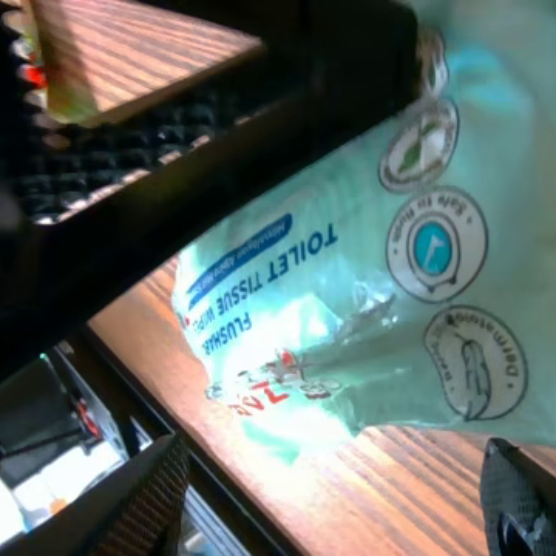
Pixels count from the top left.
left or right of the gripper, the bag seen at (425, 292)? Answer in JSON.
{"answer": "right"}
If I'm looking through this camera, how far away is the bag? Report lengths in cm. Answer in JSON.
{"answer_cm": 6.6}
